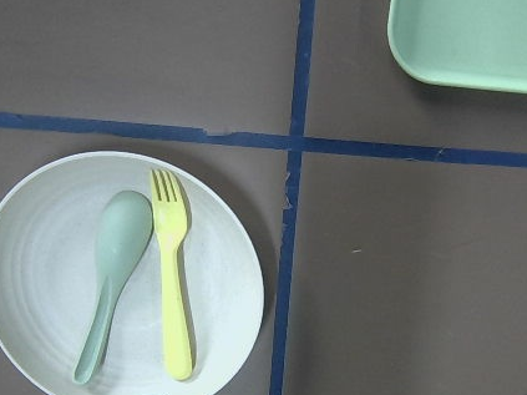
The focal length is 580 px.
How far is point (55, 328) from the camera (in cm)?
43.4
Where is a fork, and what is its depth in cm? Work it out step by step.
Position in the image: (171, 222)
Opposite edges: (167, 171), (180, 379)
Span in pixels = √((180 − 167)² + (379 − 171)²) = 208 px
Real span ≈ 15.5 cm
Depth = focal length × real span ÷ span in pixels = 580 × 15.5 ÷ 208 = 43.2 cm
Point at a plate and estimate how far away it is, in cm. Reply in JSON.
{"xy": [37, 282], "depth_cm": 42.2}
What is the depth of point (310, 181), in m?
0.408
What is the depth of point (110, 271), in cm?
41.2
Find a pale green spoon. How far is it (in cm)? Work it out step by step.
Position in the image: (126, 219)
Opposite edges: (74, 381), (137, 192)
Span in pixels = √((137 − 74)² + (381 − 192)²) = 199 px
Real span ≈ 15.0 cm
Depth = focal length × real span ÷ span in pixels = 580 × 15.0 ÷ 199 = 43.7 cm
